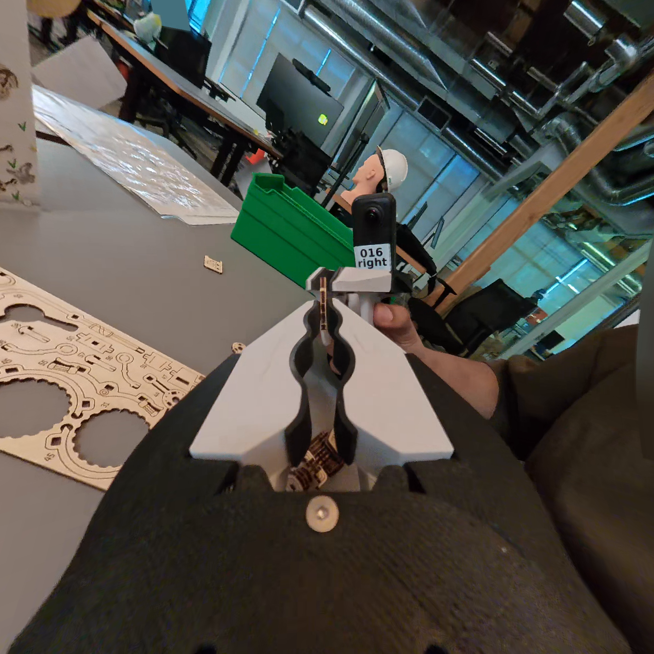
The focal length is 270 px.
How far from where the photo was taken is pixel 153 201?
36.5cm

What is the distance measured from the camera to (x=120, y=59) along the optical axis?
305.3 cm

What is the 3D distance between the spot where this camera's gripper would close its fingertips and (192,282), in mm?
200

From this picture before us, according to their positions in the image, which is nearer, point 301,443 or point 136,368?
point 301,443

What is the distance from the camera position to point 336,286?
0.527 ft

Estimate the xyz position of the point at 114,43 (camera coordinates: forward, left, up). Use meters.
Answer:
(1.674, 1.296, 1.732)

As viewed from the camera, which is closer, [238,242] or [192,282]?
[192,282]

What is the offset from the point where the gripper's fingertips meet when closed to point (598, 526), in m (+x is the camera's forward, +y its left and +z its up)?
(0.037, -0.188, -0.152)

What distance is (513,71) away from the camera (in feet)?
10.787

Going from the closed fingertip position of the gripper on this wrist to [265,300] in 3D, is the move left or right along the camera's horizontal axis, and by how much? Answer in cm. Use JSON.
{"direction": "left", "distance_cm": 8.1}

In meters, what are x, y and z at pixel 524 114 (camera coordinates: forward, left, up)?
(3.458, -2.483, 2.672)

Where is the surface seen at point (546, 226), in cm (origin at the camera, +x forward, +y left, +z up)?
(499.8, -399.3, 183.4)

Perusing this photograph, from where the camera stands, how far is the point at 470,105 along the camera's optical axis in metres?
4.035

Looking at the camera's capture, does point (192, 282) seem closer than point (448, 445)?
No

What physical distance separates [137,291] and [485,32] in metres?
5.049

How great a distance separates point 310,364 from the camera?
0.121 metres

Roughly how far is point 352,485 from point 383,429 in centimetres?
18.4

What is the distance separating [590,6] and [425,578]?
3272 millimetres

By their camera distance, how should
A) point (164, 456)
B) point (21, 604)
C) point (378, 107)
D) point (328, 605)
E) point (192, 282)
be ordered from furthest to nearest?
point (378, 107)
point (192, 282)
point (21, 604)
point (164, 456)
point (328, 605)

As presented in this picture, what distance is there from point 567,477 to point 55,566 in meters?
0.329

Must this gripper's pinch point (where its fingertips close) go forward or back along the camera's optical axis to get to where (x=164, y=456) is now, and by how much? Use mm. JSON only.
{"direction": "back", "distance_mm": 89}

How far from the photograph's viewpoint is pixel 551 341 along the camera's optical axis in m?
3.946

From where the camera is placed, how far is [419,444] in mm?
66

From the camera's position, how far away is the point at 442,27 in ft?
11.133

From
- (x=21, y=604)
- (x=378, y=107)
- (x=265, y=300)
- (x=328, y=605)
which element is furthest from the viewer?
(x=378, y=107)

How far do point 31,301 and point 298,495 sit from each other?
0.219 m
